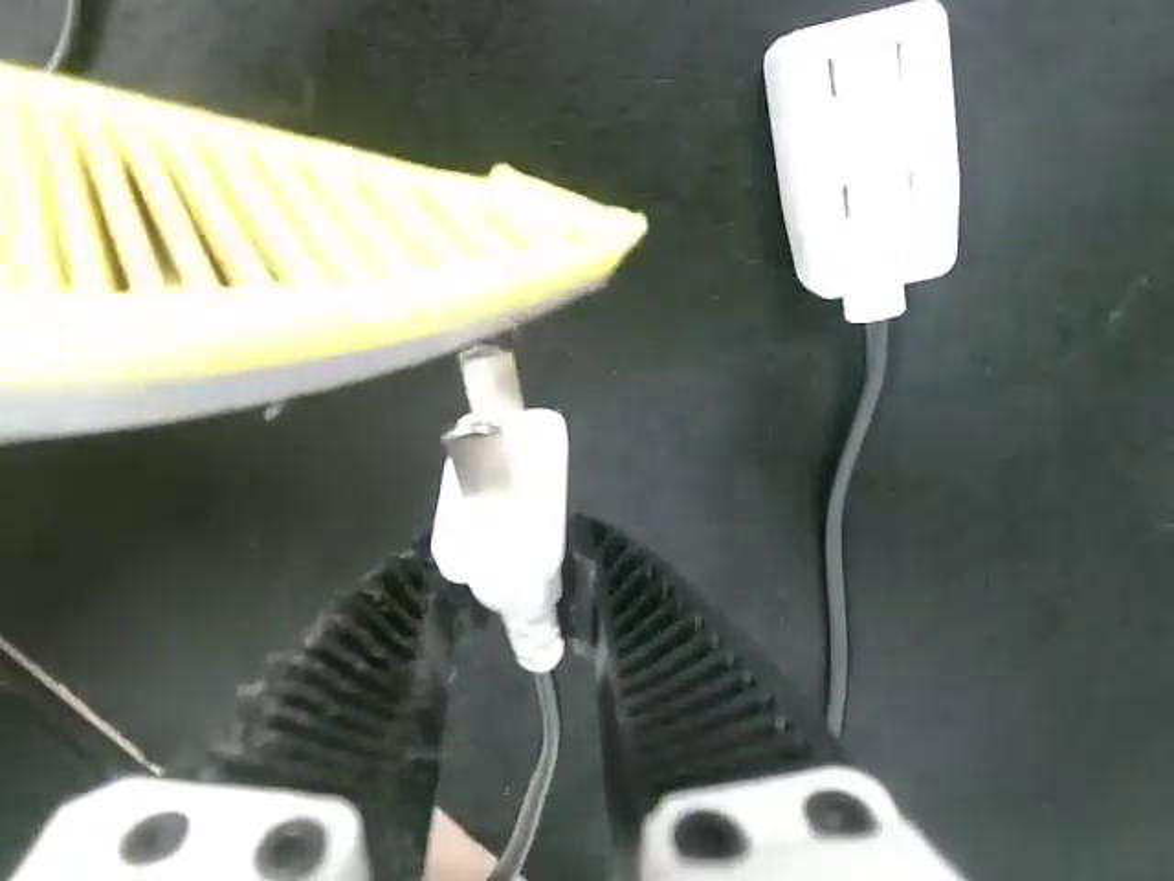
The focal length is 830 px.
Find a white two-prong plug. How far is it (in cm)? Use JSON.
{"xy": [499, 503], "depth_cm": 11.5}
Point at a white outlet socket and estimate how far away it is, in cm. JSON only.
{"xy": [863, 149], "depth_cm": 15.5}
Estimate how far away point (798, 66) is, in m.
0.152
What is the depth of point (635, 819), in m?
0.080
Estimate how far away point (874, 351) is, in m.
0.192
